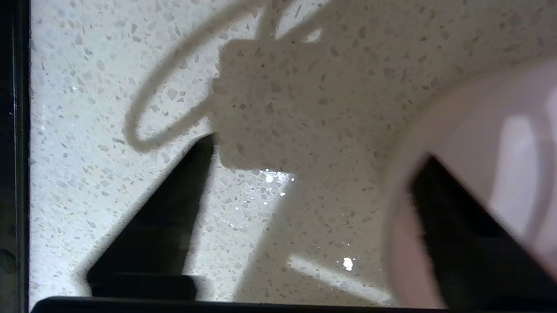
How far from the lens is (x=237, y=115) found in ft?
0.455

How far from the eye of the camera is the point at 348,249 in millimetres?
159

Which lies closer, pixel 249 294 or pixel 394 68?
pixel 394 68

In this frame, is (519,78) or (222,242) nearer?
(519,78)

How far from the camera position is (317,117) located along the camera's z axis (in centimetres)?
13.5

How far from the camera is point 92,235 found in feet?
0.563

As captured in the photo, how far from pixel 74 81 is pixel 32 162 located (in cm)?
5.6

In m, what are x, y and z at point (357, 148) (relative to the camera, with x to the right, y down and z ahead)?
(0.038, -0.007, 0.139)

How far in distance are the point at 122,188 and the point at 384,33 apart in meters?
0.155

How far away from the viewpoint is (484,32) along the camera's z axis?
117mm

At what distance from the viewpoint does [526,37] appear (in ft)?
0.379

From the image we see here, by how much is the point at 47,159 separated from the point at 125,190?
4.4cm

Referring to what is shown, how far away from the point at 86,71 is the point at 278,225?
12.4 centimetres

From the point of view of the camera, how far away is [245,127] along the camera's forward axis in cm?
14.0

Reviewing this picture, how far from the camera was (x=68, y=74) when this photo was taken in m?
0.138

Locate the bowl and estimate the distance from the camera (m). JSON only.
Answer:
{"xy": [478, 143], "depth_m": 0.130}

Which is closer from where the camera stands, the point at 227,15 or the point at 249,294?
the point at 227,15

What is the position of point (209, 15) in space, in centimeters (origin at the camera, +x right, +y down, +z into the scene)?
(-3.1, -6.5, 12.6)
